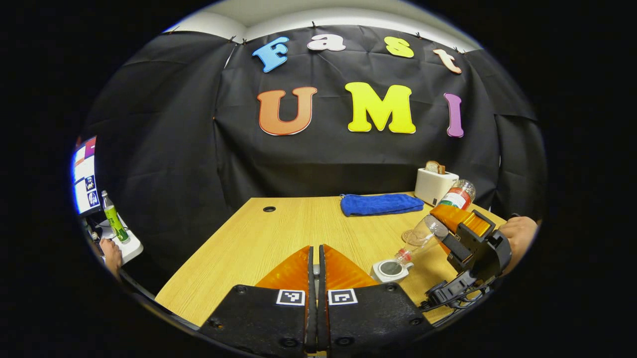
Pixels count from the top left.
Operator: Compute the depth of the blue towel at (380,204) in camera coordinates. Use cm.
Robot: 58.6 cm, roughly.
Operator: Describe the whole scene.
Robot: A gripper with orange fingers reaches over a wooden table, with a second gripper device and a person's hand on the right near some clear containers. A folded blue cloth and a white toaster with bread sit toward the back. Behind them, colorful letters spelling "Fast UMI" hang on a black curtain.
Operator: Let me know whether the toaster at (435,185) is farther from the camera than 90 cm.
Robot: No
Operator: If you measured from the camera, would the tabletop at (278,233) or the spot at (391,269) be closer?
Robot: It's the spot at (391,269).
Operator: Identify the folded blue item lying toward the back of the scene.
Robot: It looks like a folded blue cloth or towel.
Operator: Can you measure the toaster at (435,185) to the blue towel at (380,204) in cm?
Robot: Best guess: 26.1 cm.
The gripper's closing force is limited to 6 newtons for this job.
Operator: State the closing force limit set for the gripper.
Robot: The closing force limit is 6 newtons.
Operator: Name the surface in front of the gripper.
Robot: A light wooden tabletop.
